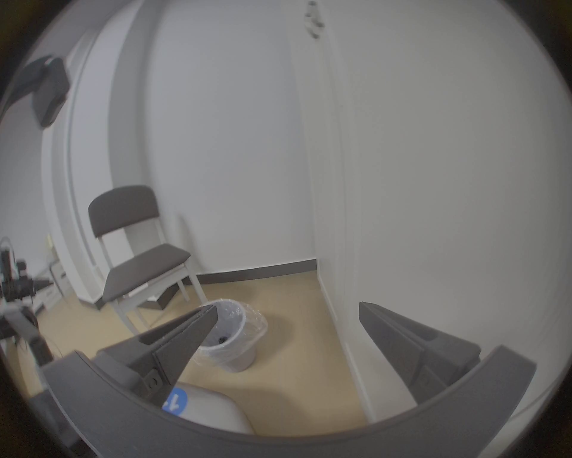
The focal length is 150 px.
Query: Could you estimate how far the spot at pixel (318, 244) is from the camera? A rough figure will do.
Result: about 0.67 metres
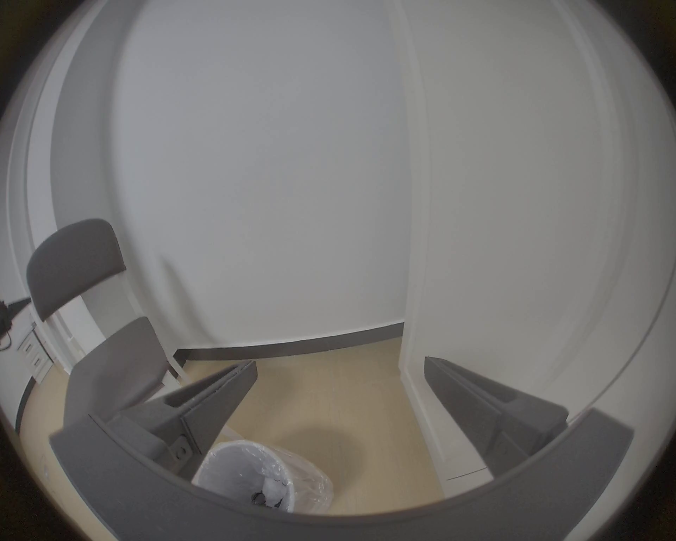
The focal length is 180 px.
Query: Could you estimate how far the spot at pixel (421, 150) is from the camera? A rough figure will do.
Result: about 0.26 metres
